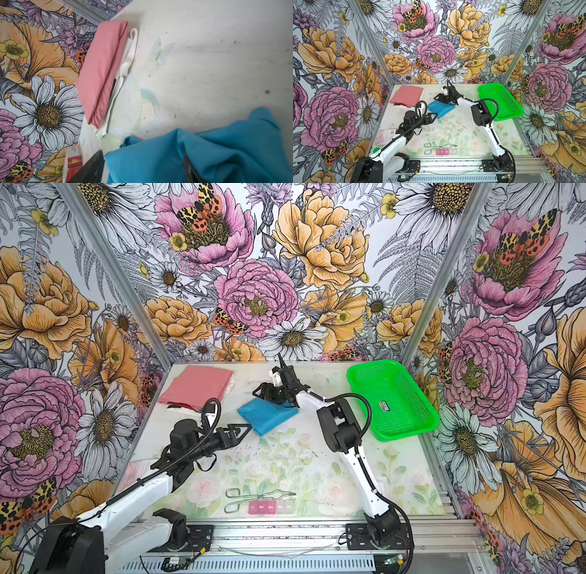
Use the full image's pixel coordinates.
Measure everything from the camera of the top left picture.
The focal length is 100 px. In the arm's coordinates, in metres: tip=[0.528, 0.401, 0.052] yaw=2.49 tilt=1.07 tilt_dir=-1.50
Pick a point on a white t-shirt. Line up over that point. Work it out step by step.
White t-shirt: pixel (127, 63)
Going straight down, the gripper lands at: (170, 148)
Error right in the picture ≈ -0.090 m
Error up in the picture ≈ 0.139 m
Picture right, in the arm's axes = (cos(yaw), sin(yaw)) = (cos(2.49), sin(2.49)) = (-0.795, 0.606)
Picture up, in the arm's axes = (-sin(yaw), cos(yaw)) = (-0.606, -0.795)
Move = error right * picture right + error up * picture up = -0.090 * (-0.795, 0.606) + 0.139 * (-0.606, -0.795) = (-0.013, -0.165) m
New position = tip + move = (0.528, 0.401) + (-0.013, -0.165) = (0.515, 0.236) m
Length of the move = sqrt((-0.013)^2 + (-0.165)^2) = 0.166 m
Lined up before the move (within 0.02 m)? 0.166 >= 0.02, so no
